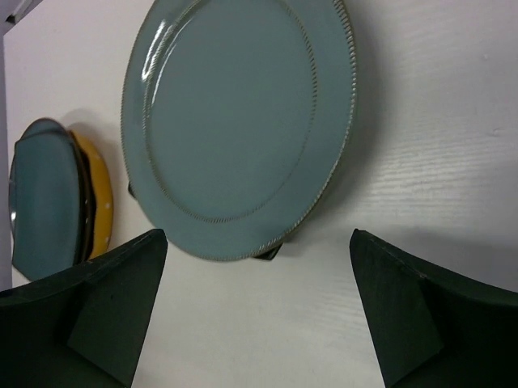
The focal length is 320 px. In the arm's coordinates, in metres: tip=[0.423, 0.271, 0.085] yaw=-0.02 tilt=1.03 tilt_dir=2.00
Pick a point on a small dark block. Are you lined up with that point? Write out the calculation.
Small dark block: at (271, 250)
Where the gripper would land if lowered vertically: (324, 226)
Gap right in the picture ≈ -0.026 m
Gap up in the picture ≈ -0.016 m
Picture right, in the arm's axes = (cos(yaw), sin(yaw)) = (cos(-0.02), sin(-0.02)) = (1.000, -0.020)
Picture up, in the arm's axes = (-sin(yaw), cos(yaw)) = (0.020, 1.000)
Move = gap right × picture right + gap up × picture up = -0.026 × (1.000, -0.020) + (-0.016) × (0.020, 1.000) = (-0.026, -0.015) m
Goal = tip + move = (0.423, 0.271) + (-0.026, -0.015) = (0.397, 0.256) m
Distance to move = √((-0.026)² + (-0.015)²) = 0.030 m
Lined up (within 0.02 m)? 0.030 ≥ 0.02, so no
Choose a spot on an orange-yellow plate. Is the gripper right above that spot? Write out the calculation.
Orange-yellow plate: at (99, 206)
Where the gripper would land if lowered vertically: (324, 226)
Gap right in the picture ≈ -0.241 m
Gap up in the picture ≈ 0.011 m
Picture right, in the arm's axes = (cos(yaw), sin(yaw)) = (cos(-0.02), sin(-0.02)) = (1.000, -0.020)
Picture up, in the arm's axes = (-sin(yaw), cos(yaw)) = (0.020, 1.000)
Move = gap right × picture right + gap up × picture up = -0.241 × (1.000, -0.020) + 0.011 × (0.020, 1.000) = (-0.241, 0.016) m
Goal = tip + move = (0.423, 0.271) + (-0.241, 0.016) = (0.182, 0.287) m
Distance to move = √((-0.241)² + 0.016²) = 0.242 m
Lined up (within 0.02 m)? 0.242 ≥ 0.02, so no
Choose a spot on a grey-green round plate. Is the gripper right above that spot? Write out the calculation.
Grey-green round plate: at (235, 121)
Where the gripper would land if lowered vertically: (324, 226)
Gap right in the picture ≈ -0.059 m
Gap up in the picture ≈ 0.074 m
Picture right, in the arm's axes = (cos(yaw), sin(yaw)) = (cos(-0.02), sin(-0.02)) = (1.000, -0.020)
Picture up, in the arm's axes = (-sin(yaw), cos(yaw)) = (0.020, 1.000)
Move = gap right × picture right + gap up × picture up = -0.059 × (1.000, -0.020) + 0.074 × (0.020, 1.000) = (-0.058, 0.075) m
Goal = tip + move = (0.423, 0.271) + (-0.058, 0.075) = (0.365, 0.346) m
Distance to move = √((-0.058)² + 0.075²) = 0.095 m
Lined up (within 0.02 m)? 0.095 ≥ 0.02, so no
